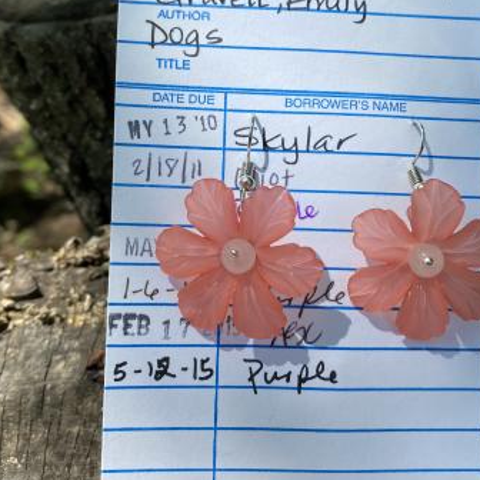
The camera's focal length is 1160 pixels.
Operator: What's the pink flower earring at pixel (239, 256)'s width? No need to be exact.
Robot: 3 cm
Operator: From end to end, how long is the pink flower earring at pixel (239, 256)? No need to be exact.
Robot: 4 cm
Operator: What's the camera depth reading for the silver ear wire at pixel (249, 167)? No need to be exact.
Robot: 23 cm
